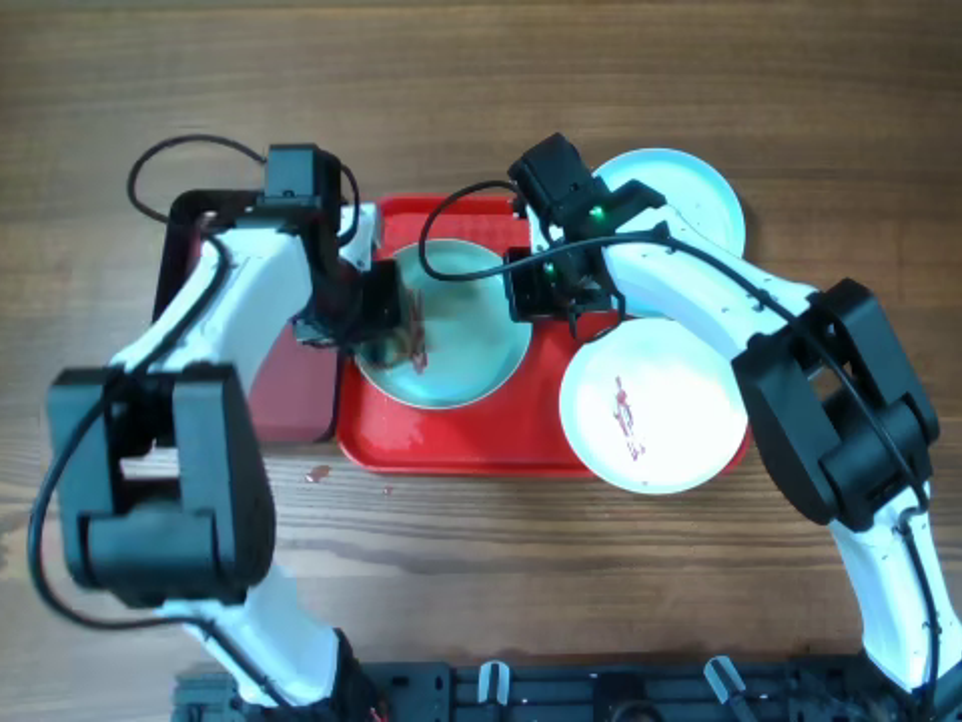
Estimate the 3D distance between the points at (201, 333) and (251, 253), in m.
0.10
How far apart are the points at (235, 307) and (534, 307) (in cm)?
33.9
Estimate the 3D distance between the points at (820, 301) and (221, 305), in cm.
35.4
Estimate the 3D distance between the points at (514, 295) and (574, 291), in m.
0.06
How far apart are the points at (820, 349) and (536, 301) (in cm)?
34.1
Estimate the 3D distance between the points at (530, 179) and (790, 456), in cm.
34.9
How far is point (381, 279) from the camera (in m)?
0.82
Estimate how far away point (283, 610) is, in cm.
60.2
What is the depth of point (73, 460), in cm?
46.3
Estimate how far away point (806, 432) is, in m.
0.53
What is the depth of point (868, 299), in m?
0.53
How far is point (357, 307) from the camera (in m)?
0.79
